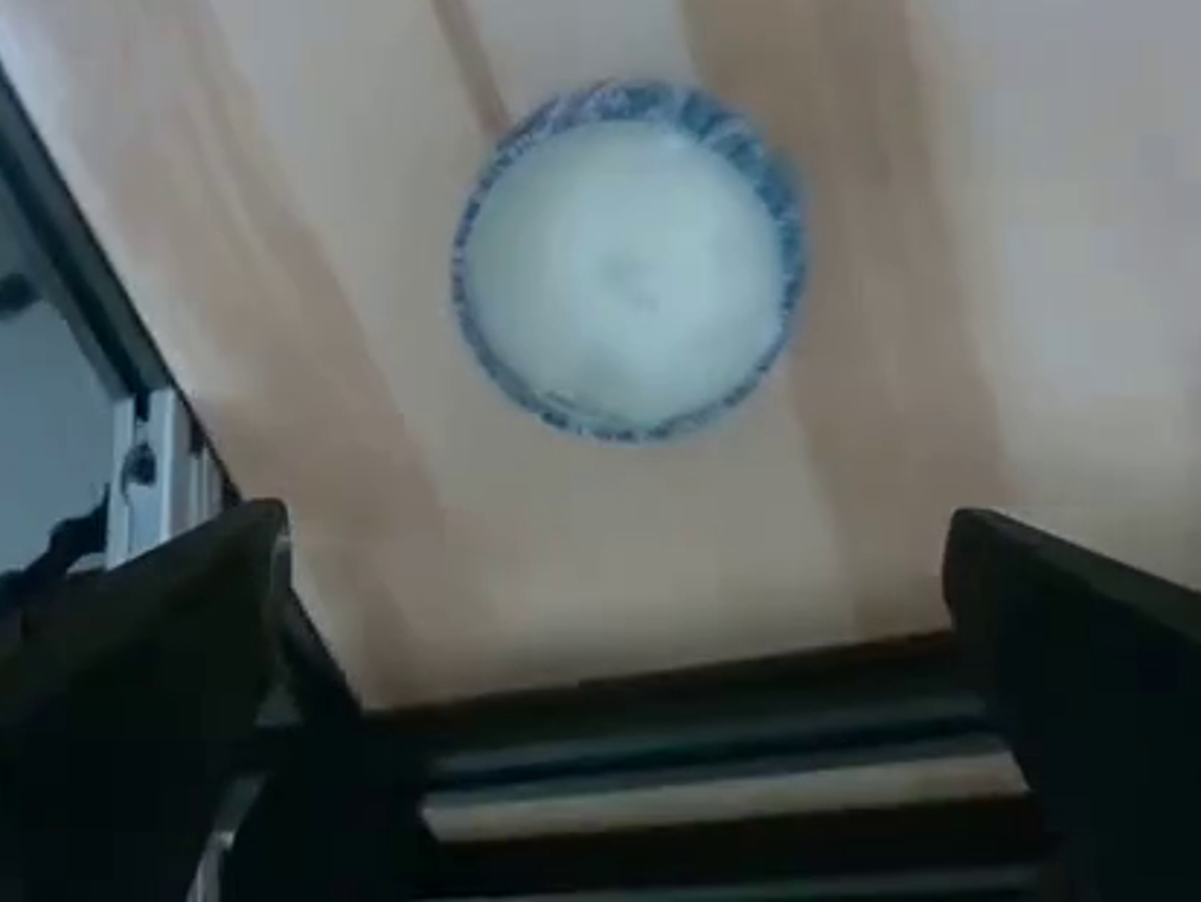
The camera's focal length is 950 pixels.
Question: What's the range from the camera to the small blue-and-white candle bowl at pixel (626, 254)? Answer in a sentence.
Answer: The camera sees the small blue-and-white candle bowl at pixel (626, 254) at a depth of 182 millimetres.

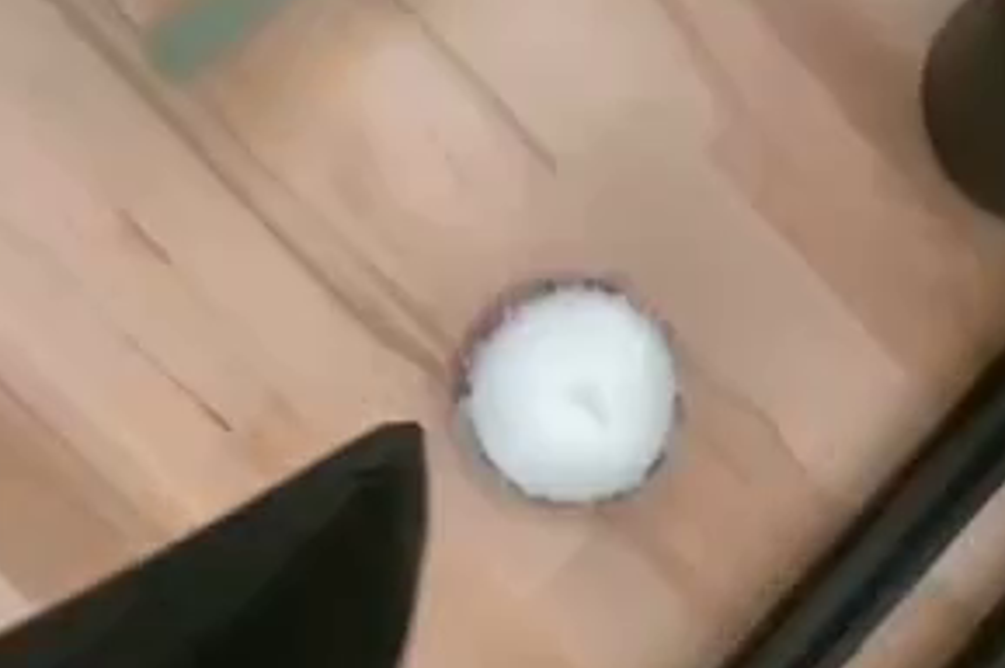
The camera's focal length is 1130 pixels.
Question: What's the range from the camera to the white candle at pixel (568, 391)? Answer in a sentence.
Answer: The camera sees the white candle at pixel (568, 391) at a depth of 299 millimetres.

